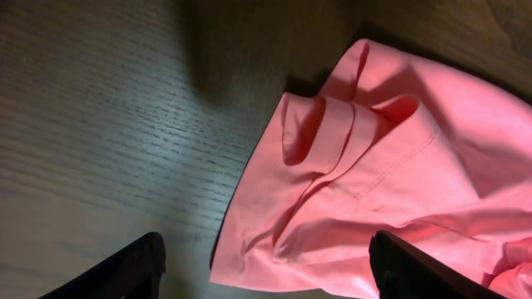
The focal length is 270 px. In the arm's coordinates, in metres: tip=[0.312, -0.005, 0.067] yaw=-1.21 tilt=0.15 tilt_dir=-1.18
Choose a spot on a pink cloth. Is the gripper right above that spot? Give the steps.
Pink cloth: pixel (396, 154)
Spot straight below the gripper: (247, 147)
Error right in the image ≈ 0.081 m
Error up in the image ≈ 0.005 m (measured parallel to the ground, though from here the point appears below the landing spot)
Image right, in the arm's axes = (cos(yaw), sin(yaw)) = (cos(-1.21), sin(-1.21)) = (0.353, -0.936)
Image up, in the arm's axes = (-sin(yaw), cos(yaw)) = (0.936, 0.353)
Move = error right * image right + error up * image up = 0.081 * (0.353, -0.936) + 0.005 * (0.936, 0.353) = (0.033, -0.074) m
Goal = tip + move = (0.312, -0.005) + (0.033, -0.074) = (0.345, -0.079) m
Distance to move = sqrt(0.033^2 + (-0.074)^2) = 0.081 m
Lined up (within 0.02 m)? 0.081 >= 0.02, so no
